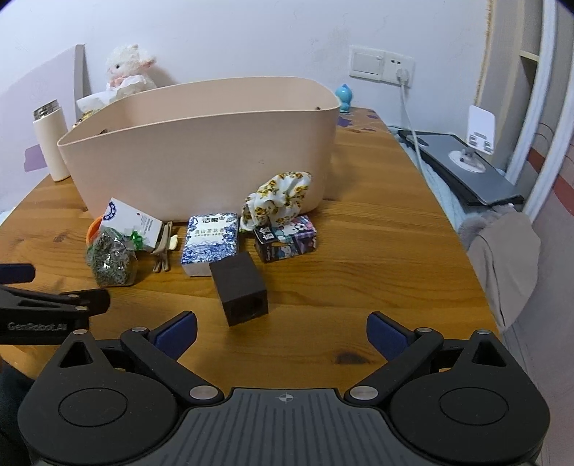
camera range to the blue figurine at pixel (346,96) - 23 inches
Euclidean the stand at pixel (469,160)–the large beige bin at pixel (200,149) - 24 inches
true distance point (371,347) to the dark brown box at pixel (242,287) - 4 inches
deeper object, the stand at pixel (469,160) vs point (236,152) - the stand at pixel (469,160)
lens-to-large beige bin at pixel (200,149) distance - 8 inches
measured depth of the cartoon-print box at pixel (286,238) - 9 inches
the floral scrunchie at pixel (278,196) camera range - 8 inches
